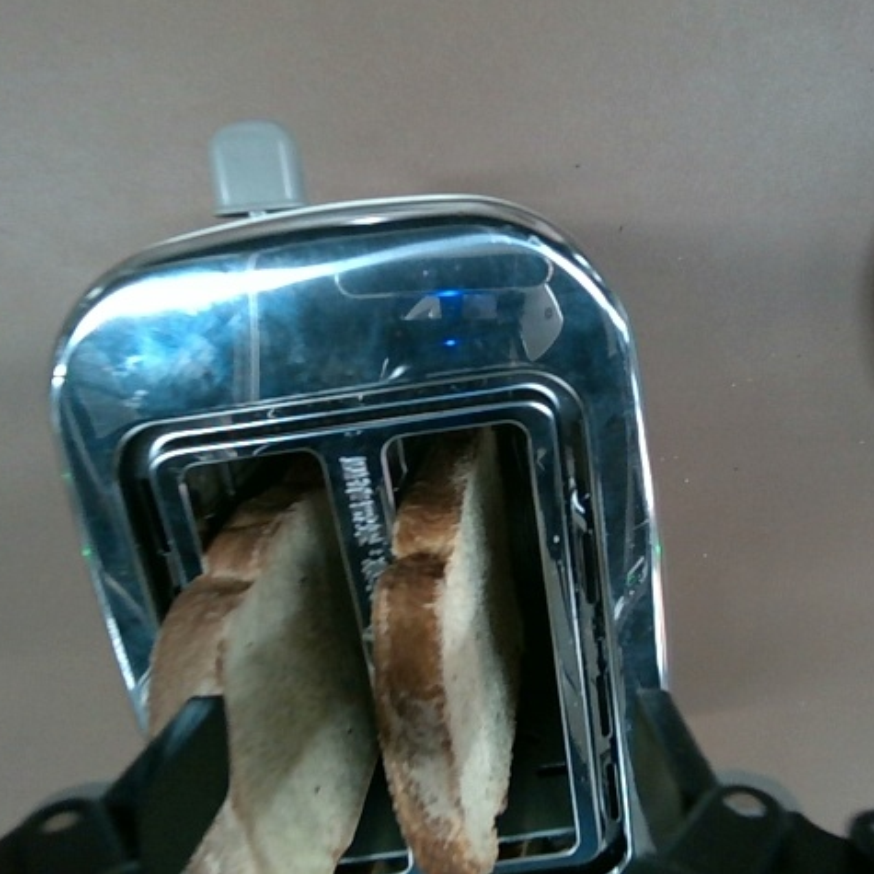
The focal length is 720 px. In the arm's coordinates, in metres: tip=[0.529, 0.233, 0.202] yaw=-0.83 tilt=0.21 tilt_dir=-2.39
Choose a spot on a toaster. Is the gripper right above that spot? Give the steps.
Toaster: pixel (339, 333)
Spot straight below the gripper: (434, 711)
Gap right in the image ≈ -0.020 m
Gap up in the image ≈ 0.083 m
Image right, in the arm's axes = (cos(yaw), sin(yaw)) = (cos(-0.83), sin(-0.83)) = (0.675, -0.738)
Image up, in the arm's axes = (-sin(yaw), cos(yaw)) = (0.738, 0.675)
Move = gap right * image right + gap up * image up = -0.020 * (0.675, -0.738) + 0.083 * (0.738, 0.675) = (0.048, 0.071) m
New position = tip + move = (0.529, 0.233) + (0.048, 0.071) = (0.577, 0.304) m
Length of the move = sqrt(0.048^2 + 0.071^2) = 0.086 m
Lined up (within 0.02 m)? 0.086 >= 0.02, so no
